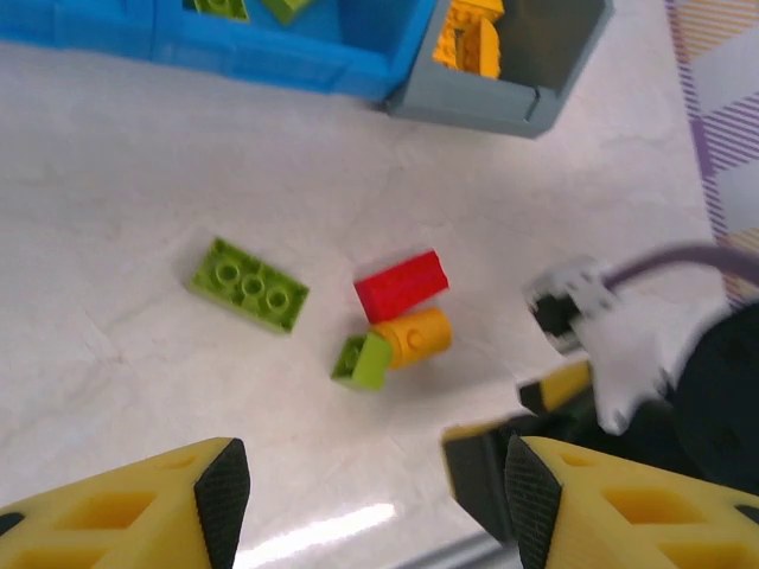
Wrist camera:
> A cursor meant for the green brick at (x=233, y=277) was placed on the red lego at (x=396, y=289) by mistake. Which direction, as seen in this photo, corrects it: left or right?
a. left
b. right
a
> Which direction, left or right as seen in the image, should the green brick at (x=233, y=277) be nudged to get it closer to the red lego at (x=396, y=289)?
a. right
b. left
a
